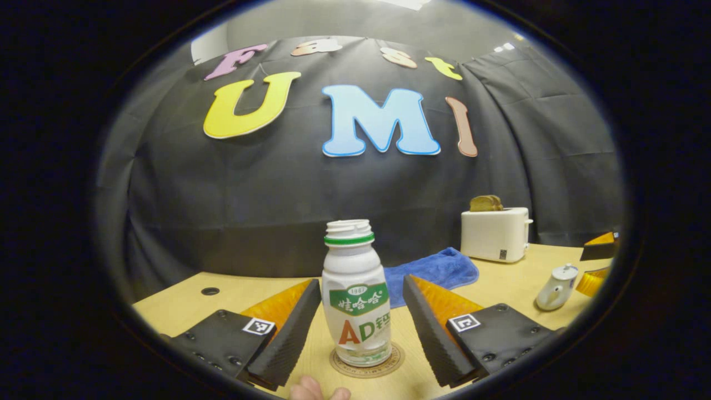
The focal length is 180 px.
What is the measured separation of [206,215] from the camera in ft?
1.331

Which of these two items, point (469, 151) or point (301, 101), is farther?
point (469, 151)

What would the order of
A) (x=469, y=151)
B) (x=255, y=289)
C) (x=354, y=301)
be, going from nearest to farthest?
(x=354, y=301)
(x=255, y=289)
(x=469, y=151)

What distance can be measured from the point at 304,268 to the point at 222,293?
25.9 cm

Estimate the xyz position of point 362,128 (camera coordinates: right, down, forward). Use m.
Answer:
(0.019, -0.263, 0.490)

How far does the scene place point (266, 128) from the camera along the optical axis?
43.9 centimetres

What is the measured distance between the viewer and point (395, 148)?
19.97 inches

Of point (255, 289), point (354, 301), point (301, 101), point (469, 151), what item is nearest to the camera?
point (354, 301)

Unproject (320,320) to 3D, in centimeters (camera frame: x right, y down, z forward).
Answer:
(-6.4, 23.7, 25.1)

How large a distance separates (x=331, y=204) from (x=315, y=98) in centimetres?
39.8

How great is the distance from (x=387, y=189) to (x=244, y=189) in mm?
414

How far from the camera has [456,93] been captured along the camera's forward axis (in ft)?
1.909

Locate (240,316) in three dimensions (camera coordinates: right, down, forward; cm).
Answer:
(-6.4, 7.0, 6.3)

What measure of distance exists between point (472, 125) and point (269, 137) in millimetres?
807

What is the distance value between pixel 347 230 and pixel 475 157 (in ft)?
2.358

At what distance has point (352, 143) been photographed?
483mm

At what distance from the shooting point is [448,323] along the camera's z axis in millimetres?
61

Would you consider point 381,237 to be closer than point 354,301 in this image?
No

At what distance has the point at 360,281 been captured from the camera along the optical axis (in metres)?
0.109

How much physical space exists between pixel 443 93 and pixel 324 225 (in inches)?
30.78

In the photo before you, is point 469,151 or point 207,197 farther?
point 469,151

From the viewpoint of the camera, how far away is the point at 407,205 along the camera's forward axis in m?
0.516

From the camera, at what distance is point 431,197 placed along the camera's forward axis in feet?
1.748
